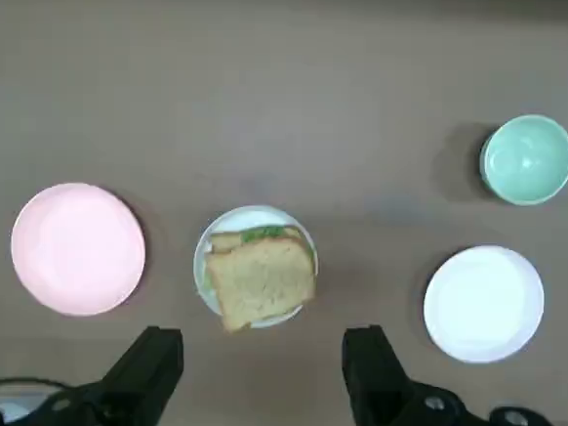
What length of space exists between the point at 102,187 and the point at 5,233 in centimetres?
17.3

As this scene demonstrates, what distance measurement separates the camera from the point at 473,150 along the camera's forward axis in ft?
1.836

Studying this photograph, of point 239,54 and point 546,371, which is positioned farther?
point 546,371

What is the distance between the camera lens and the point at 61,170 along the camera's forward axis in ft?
1.887

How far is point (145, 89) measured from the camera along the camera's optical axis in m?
0.559

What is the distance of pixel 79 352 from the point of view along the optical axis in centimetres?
60.9

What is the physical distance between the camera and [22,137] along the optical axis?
0.570 meters

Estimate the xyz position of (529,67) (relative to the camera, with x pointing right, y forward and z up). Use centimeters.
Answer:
(36.0, 54.4, 21.3)

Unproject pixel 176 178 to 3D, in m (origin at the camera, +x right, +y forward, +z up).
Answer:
(-0.163, 0.573, 0.052)

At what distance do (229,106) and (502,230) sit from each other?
454 millimetres

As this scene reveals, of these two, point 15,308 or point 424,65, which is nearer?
point 424,65

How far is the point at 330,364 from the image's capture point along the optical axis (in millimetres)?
602

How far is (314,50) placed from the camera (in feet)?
1.797

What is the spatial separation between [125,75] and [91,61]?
0.177 ft

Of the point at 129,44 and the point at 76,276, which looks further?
the point at 76,276

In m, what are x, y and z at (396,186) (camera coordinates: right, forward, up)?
(0.170, 0.568, 0.040)

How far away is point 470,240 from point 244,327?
36.7 centimetres

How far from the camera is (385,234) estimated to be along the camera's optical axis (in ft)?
1.890

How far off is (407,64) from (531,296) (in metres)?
0.399

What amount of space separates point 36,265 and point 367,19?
618 millimetres

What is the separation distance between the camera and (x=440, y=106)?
21.77 inches
